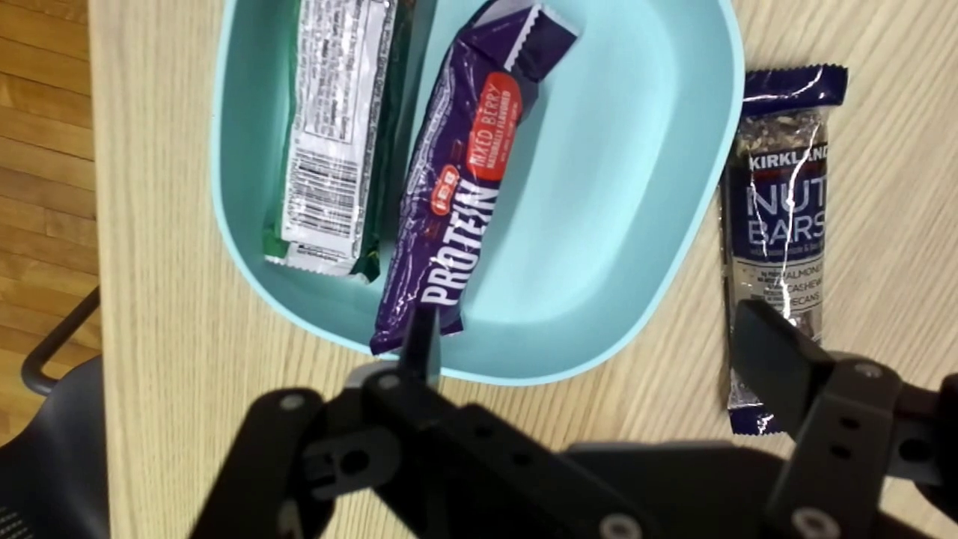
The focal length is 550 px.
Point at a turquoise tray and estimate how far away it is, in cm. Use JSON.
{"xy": [598, 224], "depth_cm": 23.9}
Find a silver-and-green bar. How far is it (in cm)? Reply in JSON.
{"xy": [329, 149], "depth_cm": 20.1}
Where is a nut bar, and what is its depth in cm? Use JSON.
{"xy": [783, 201], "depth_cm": 21.3}
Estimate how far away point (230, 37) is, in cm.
19.0
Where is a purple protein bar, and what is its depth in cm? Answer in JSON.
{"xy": [459, 201], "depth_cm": 20.0}
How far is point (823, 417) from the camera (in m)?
0.091
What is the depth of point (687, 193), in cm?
20.9
